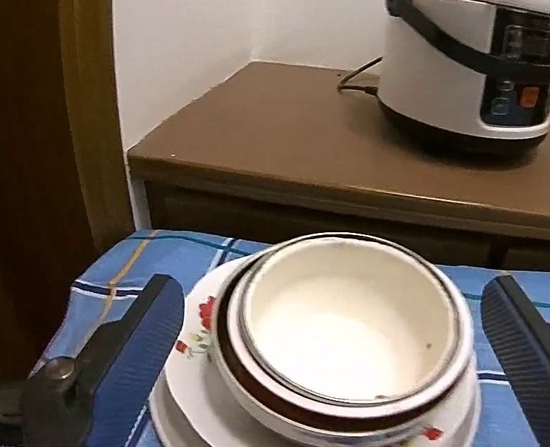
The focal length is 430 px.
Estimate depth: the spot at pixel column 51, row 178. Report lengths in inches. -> about 13.7 in
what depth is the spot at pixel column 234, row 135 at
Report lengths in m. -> about 0.448 m
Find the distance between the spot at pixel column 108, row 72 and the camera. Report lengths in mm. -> about 331 mm
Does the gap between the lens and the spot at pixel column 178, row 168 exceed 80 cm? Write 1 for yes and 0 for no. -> 0
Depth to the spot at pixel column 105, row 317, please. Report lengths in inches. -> about 12.1 in
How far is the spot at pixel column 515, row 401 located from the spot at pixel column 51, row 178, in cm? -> about 40.1 cm
